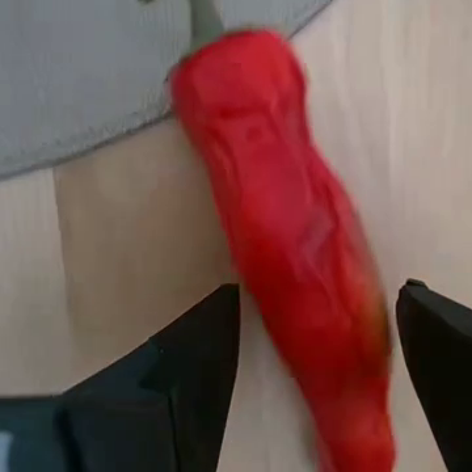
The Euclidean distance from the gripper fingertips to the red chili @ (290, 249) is 2.2 centimeters.
